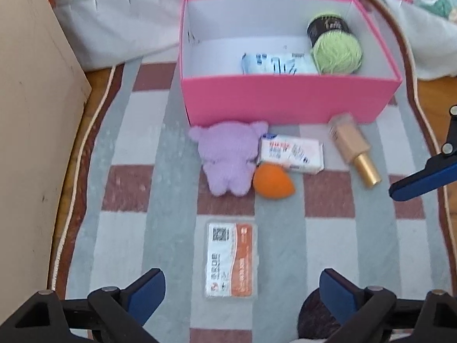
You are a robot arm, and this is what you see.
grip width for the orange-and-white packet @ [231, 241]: 5.4 cm
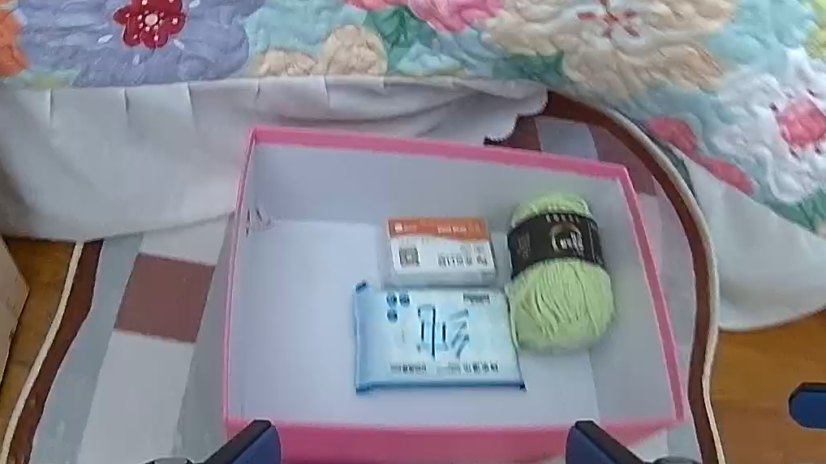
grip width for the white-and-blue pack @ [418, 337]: 7.5 cm
